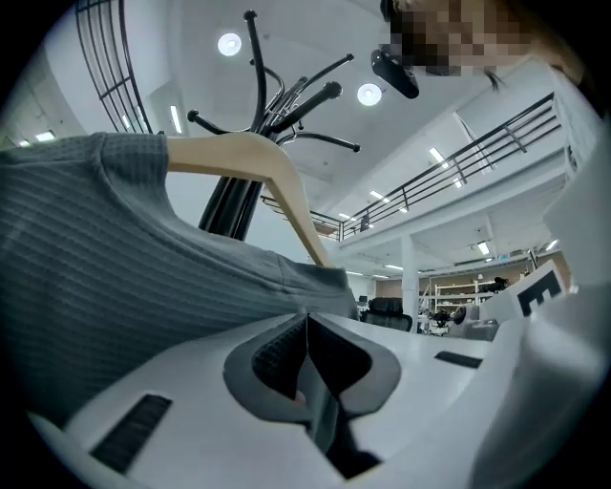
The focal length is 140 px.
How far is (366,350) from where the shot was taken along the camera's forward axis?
0.184 ft

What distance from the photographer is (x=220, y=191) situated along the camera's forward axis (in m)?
0.149

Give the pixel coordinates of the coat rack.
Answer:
(261, 87)
